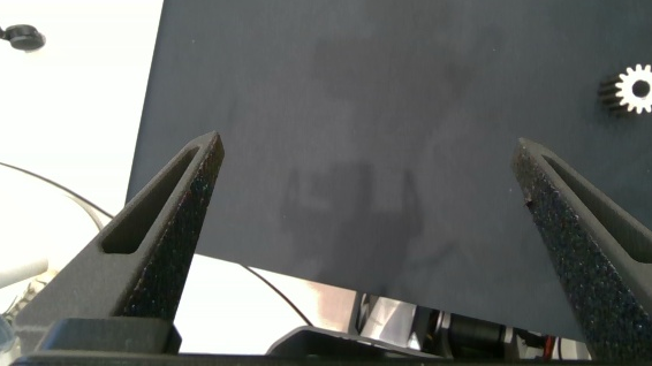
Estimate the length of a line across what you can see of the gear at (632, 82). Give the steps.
Real size ≈ 3.6 cm
Endpoints: (632, 68), (632, 109)
Apparent size = 109 - 68 = 41 px
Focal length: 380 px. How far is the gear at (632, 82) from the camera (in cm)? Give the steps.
Distance = focal length * real size / apparent size = 380 * 3.6 / 41 = 33.4 cm
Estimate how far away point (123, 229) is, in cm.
8.3
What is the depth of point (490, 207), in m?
0.354
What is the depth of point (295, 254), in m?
0.365
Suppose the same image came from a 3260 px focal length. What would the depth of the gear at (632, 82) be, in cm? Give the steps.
Distance = focal length * real size / apparent size = 3260 * 3.6 / 41 = 286.2 cm
